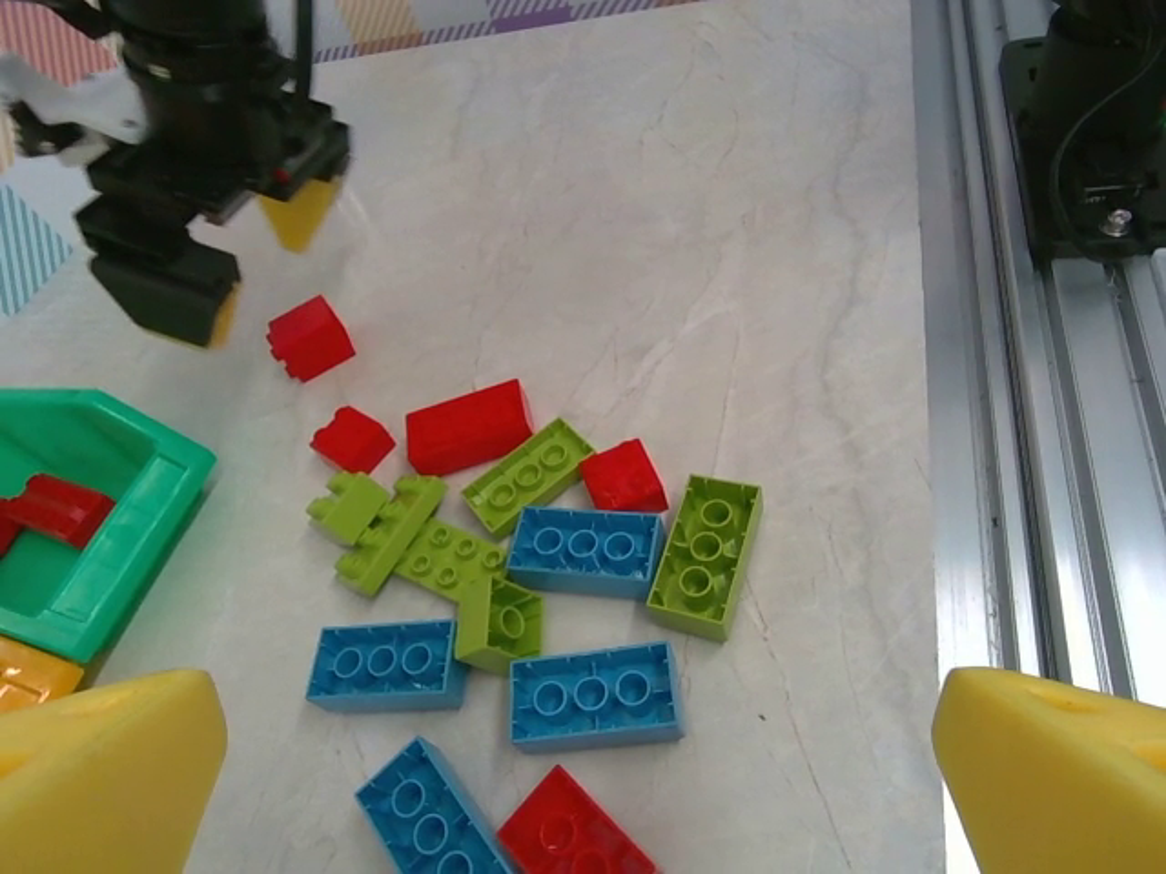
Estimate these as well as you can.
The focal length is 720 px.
From the camera's view, does putting your hand on the right side of the lime green brick at 695,596 and pushing move the lime green brick at 695,596 toward the red lego at 470,428?
A. yes B. no
A
Tapping the red lego at 470,428 on its left side as the camera sees it: will that move the red lego at 470,428 away from the lime green brick at 695,596?
A. no B. yes
A
